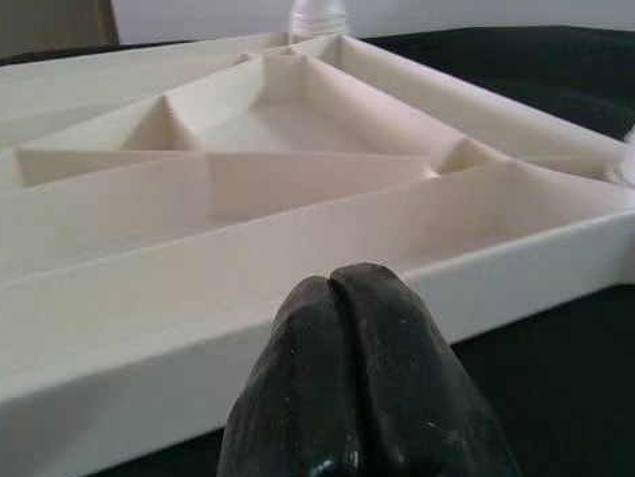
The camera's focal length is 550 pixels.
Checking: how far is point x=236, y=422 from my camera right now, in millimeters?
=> ~64 mm
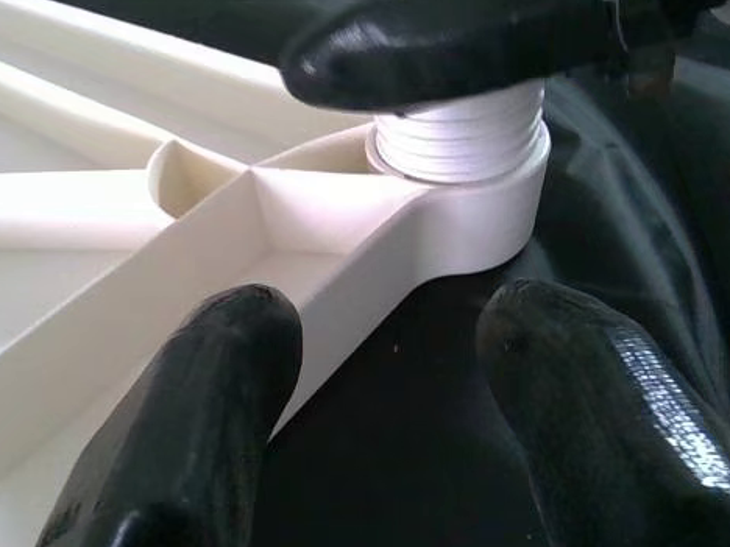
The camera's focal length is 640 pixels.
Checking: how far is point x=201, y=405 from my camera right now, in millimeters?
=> ~65 mm
